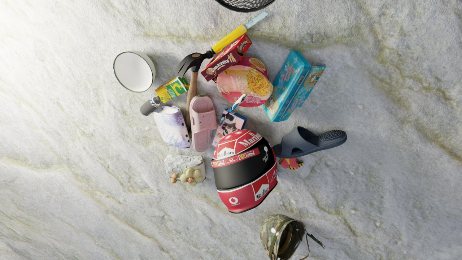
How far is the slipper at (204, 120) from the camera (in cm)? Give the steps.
Edges: (200, 95), (205, 151)
True size parallel to the image plane ≈ 20.6 cm
Size in pixels = √((205 − 200)² + (151 − 95)²) = 56 px
Focal length ≈ 330 px
Depth = focal length × true size / size in pixels = 330 × 20.6 / 56 = 121.4 cm
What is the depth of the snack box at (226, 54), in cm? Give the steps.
Edges: (203, 76), (250, 40)
True size parallel to the image plane ≈ 18.5 cm
Size in pixels = √((250 − 203)² + (76 − 40)²) = 59 px
Depth = focal length × true size / size in pixels = 330 × 18.5 / 59 = 103.5 cm
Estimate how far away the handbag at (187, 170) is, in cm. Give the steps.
Edges: (164, 169), (205, 169)
True size parallel to the image plane ≈ 16.7 cm
Size in pixels = 205 − 164 = 41 px
Depth = focal length × true size / size in pixels = 330 × 16.7 / 41 = 134.4 cm
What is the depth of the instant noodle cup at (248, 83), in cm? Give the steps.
Edges: (222, 96), (266, 67)
True size parallel to the image plane ≈ 17.0 cm
Size in pixels = √((266 − 222)² + (96 − 67)²) = 53 px
Depth = focal length × true size / size in pixels = 330 × 17.0 / 53 = 105.8 cm
